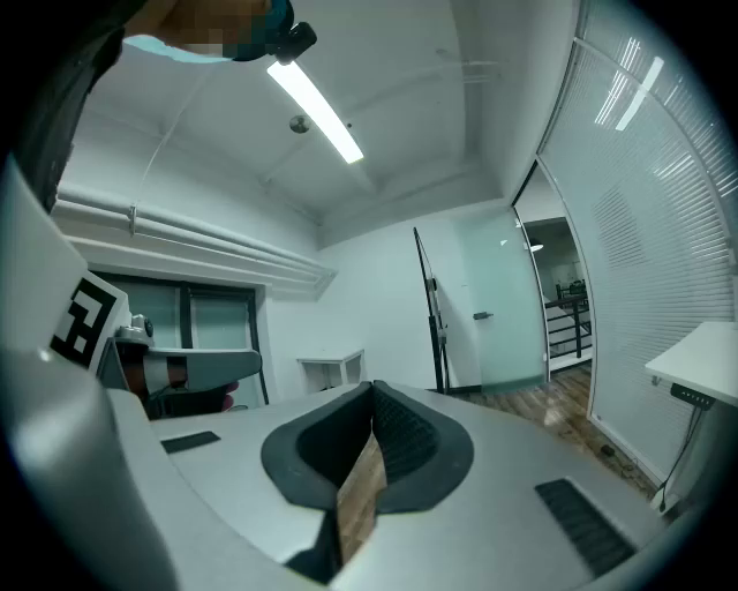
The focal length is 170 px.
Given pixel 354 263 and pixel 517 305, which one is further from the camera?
pixel 354 263

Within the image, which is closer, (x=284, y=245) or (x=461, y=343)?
(x=461, y=343)

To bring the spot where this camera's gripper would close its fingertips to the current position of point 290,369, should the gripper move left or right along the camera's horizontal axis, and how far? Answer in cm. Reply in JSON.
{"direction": "left", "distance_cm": 112.0}

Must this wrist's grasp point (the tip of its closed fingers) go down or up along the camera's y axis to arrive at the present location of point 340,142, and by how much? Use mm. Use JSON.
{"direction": "up", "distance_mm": 1542}

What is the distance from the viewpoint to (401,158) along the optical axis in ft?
7.600

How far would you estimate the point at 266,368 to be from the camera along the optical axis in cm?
199.8

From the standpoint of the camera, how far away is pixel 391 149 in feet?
6.991

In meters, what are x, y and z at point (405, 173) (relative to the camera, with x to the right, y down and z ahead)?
(0.589, -2.098, 2.613)

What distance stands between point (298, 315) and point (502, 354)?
113.74 inches

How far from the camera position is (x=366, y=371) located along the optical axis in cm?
255.7

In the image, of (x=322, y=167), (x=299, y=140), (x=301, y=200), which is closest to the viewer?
(x=299, y=140)

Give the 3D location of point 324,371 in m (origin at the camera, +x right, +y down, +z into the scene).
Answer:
(-0.800, 1.298, 2.817)

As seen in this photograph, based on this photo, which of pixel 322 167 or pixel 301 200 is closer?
pixel 322 167

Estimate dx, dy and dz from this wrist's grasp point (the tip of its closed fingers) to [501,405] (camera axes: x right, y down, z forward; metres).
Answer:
(1.457, 1.174, 1.380)

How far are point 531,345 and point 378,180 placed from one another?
134.52 inches

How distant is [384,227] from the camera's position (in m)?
2.604

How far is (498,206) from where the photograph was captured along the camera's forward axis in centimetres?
192.5

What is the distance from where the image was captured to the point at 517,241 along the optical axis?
181.3cm

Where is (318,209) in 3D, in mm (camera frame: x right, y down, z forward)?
(-1011, -1672, 3103)

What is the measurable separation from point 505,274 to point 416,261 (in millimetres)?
1181

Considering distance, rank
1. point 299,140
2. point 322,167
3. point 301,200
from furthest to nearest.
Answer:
point 301,200, point 322,167, point 299,140

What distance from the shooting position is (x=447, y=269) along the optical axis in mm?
2186

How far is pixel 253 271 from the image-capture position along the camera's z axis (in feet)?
6.476

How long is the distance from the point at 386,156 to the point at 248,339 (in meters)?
3.340

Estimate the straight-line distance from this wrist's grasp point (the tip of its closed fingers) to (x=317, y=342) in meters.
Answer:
2.964

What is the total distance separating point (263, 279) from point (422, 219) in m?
2.380

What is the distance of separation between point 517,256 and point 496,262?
29.4 cm
